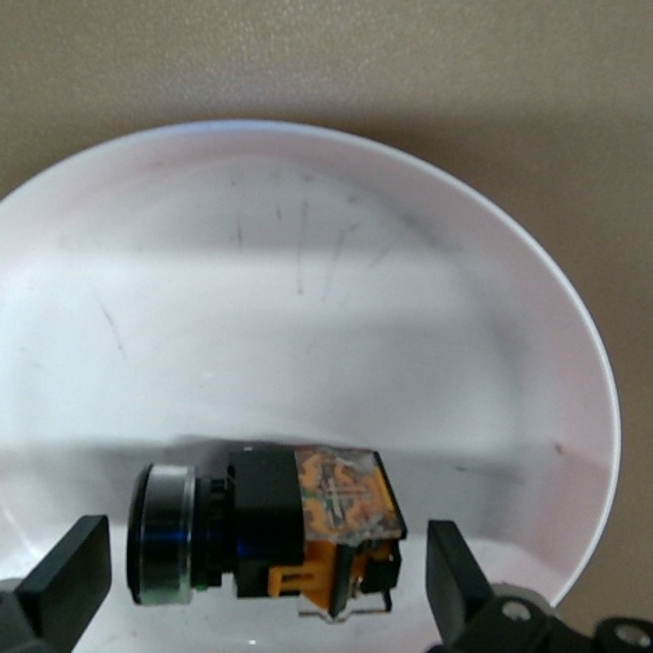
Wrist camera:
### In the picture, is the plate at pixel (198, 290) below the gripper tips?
No.

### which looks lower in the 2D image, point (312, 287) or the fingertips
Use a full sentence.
The fingertips are lower in the 2D image.

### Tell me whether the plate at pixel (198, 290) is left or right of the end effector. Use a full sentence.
Measured against the claw, the plate at pixel (198, 290) lies left.

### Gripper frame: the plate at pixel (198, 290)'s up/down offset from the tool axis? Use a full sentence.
The TCP, moving up or down in the tool frame to center on the plate at pixel (198, 290), needs to go 7.4 centimeters up.

